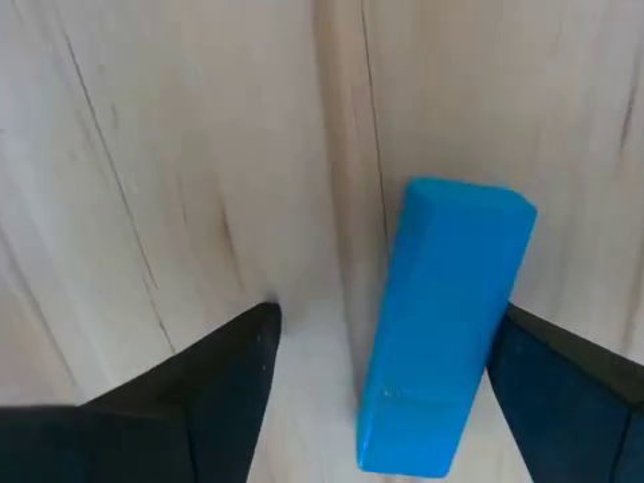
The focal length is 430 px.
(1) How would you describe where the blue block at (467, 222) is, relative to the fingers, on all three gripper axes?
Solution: Right by 1 centimetre, then up by 3 centimetres, then back by 2 centimetres.
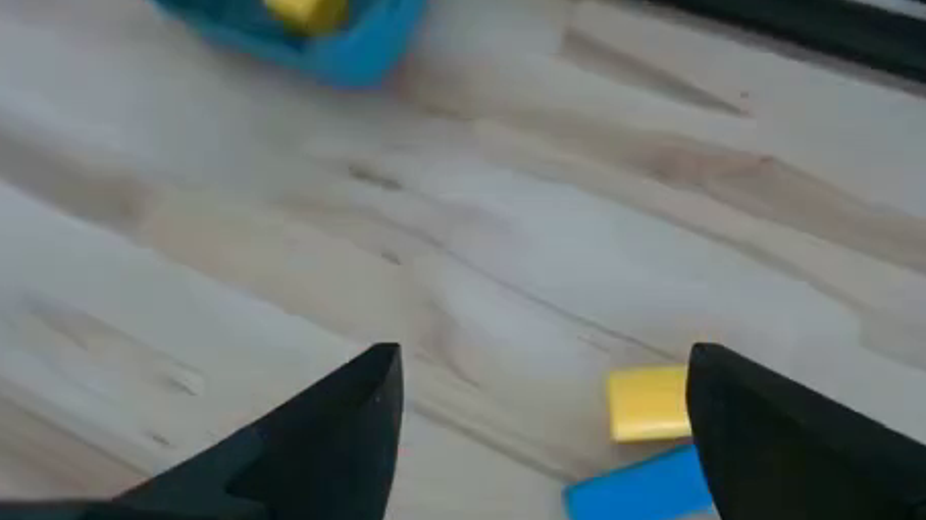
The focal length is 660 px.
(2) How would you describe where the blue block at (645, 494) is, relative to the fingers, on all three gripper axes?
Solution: Right by 6 centimetres, then down by 13 centimetres, then forward by 13 centimetres.
